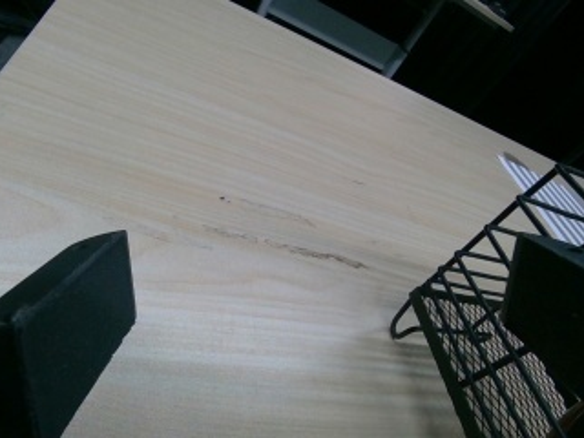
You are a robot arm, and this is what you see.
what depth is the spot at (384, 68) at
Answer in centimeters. Estimated at 182.5cm.
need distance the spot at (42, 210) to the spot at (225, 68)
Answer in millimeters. Around 206mm, point to point.
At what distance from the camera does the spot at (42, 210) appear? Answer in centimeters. 15.9cm from the camera.
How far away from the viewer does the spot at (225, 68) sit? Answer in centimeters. The camera is 32.0cm from the spot at (225, 68).
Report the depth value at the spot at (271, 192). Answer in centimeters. Roughly 23.8cm from the viewpoint.
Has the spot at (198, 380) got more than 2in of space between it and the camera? yes
